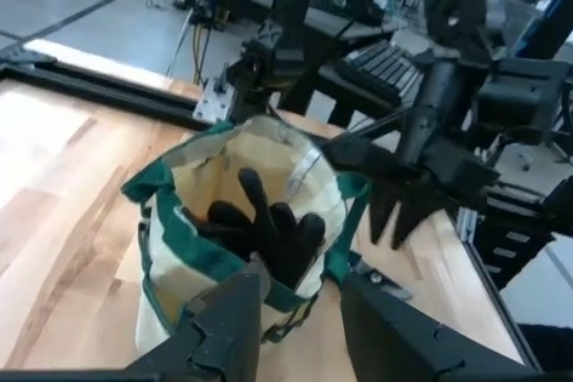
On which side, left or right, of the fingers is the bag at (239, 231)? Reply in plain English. That's left.
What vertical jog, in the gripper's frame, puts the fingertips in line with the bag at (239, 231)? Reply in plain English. The gripper's vertical error to the bag at (239, 231), expressed in its own frame, is 4.4 cm down.
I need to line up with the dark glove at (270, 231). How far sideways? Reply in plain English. Roughly 0.8 cm to the left for the dark glove at (270, 231).
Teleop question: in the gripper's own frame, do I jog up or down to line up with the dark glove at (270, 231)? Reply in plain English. To aim directly at the dark glove at (270, 231), the end effector must shift, in its own frame, down.
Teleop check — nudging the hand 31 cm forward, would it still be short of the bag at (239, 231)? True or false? False.
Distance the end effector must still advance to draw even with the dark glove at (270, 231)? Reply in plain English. 15.7 cm more.
